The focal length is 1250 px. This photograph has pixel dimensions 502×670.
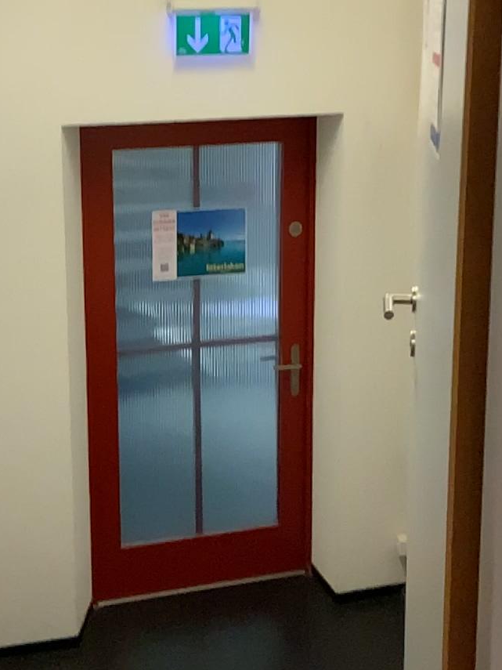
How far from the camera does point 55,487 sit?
193 inches

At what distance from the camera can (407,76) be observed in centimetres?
492

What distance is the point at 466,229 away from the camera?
4.71 feet

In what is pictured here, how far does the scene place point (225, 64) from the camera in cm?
468

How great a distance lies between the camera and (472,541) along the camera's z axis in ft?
5.03

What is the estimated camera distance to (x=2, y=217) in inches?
179

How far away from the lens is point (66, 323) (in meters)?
4.76

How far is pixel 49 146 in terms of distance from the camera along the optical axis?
455cm
